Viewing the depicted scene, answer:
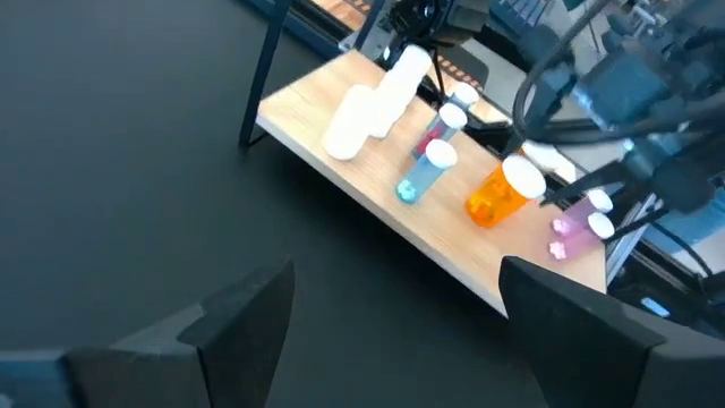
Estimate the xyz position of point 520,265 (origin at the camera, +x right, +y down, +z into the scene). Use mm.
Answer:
(40, 15, 95)

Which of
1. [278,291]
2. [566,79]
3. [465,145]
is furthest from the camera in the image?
[465,145]

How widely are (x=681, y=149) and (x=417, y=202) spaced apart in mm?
203

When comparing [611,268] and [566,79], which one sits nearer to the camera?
[566,79]

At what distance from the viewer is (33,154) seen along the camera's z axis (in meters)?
0.26

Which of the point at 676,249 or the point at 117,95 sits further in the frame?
the point at 676,249

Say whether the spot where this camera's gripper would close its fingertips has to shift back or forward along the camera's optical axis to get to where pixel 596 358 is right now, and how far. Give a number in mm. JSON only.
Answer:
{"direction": "back", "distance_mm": 42}

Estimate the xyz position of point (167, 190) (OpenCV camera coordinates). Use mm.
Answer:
(-157, -13, 289)

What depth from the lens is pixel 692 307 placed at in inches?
21.51

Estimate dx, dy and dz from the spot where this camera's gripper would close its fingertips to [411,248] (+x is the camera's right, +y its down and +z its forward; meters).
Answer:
(0.037, 0.023, 0.263)

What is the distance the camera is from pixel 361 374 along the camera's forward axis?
0.28 meters

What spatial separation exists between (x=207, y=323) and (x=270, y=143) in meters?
0.32

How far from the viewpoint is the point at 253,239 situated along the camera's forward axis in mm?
300

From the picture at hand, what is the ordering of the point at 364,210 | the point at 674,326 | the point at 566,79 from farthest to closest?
the point at 364,210, the point at 566,79, the point at 674,326

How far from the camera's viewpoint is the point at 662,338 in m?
0.06

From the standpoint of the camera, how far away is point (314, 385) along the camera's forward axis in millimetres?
258

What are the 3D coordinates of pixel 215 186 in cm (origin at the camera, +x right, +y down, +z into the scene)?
(-12.8, -1.8, 31.2)

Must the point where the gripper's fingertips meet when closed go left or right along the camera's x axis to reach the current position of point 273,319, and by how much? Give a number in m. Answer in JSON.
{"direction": "left", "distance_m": 0.032}

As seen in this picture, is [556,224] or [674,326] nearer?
[674,326]

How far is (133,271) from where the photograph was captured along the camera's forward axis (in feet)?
0.81

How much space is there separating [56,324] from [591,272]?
479 mm

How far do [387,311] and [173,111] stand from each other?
0.27 meters

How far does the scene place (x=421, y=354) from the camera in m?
0.31

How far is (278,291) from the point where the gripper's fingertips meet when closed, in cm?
3.7

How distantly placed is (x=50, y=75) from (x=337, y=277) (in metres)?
0.29

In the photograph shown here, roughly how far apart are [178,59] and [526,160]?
361 millimetres

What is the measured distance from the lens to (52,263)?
0.751ft
